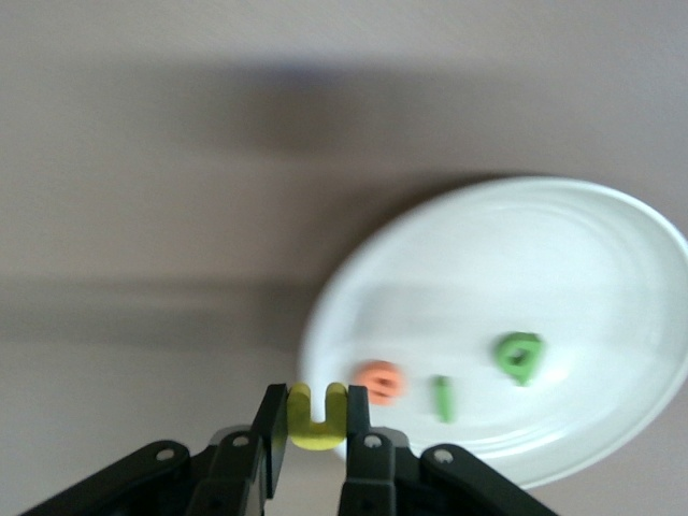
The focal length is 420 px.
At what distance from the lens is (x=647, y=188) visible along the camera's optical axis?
0.652 ft

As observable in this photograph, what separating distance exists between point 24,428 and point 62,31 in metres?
0.222

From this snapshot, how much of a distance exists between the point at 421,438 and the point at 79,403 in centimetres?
20.3

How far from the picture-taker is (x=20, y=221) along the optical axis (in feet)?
0.622

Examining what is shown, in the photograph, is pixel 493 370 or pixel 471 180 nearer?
pixel 471 180

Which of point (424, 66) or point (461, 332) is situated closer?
point (424, 66)

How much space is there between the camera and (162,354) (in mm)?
226

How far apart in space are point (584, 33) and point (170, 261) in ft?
0.682

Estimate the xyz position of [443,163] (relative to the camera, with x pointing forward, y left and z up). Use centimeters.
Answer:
(18.8, -4.4, 4.3)

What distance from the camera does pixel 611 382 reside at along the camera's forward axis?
0.239 meters

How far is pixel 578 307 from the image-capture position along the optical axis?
22.2 centimetres

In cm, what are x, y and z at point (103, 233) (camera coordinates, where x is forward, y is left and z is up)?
(19.4, 11.4, 1.2)

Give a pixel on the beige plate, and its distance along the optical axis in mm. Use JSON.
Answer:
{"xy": [505, 323], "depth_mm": 224}

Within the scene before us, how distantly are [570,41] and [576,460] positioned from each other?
0.228 meters

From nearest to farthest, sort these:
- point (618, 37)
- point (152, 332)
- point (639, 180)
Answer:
1. point (618, 37)
2. point (639, 180)
3. point (152, 332)

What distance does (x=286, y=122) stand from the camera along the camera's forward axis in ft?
0.581

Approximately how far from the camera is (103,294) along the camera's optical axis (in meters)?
0.208

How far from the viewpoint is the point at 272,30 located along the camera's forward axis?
162mm
